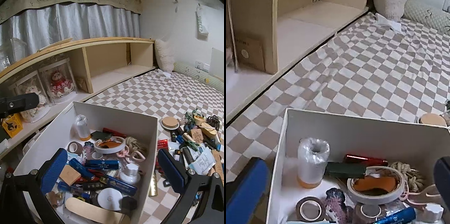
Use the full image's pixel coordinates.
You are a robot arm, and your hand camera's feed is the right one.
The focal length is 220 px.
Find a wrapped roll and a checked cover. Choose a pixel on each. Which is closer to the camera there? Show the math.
Wrapped roll: pixel (313, 161), depth: about 28.0 cm
Checked cover: pixel (405, 69), depth: about 70.5 cm
Comparison: 28.0 < 70.5
Answer: wrapped roll
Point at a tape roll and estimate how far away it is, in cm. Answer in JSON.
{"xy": [376, 185], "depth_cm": 31.5}
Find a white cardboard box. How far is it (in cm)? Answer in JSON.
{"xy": [369, 120], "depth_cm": 31.5}
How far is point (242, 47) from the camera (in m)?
0.459
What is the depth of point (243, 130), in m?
0.376
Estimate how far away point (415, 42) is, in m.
0.896
